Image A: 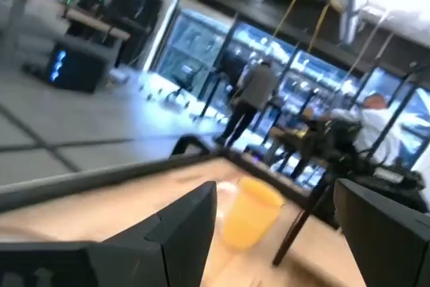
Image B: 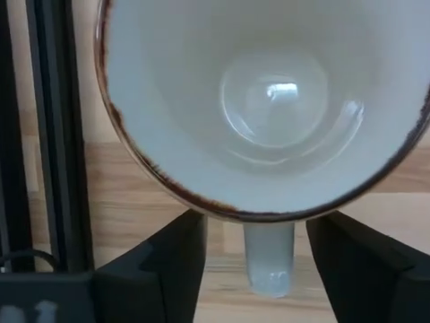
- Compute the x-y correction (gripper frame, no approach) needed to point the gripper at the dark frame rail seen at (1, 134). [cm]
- Left: 17.2 centimeters; up: 0.5 centimeters.
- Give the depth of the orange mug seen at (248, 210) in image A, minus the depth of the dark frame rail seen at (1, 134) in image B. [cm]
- 20.1 centimeters.
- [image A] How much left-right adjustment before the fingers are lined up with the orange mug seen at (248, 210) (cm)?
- Left: 1.5 centimeters.
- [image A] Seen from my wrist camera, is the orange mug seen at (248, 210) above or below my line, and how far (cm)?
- Down: 17.8 centimeters.
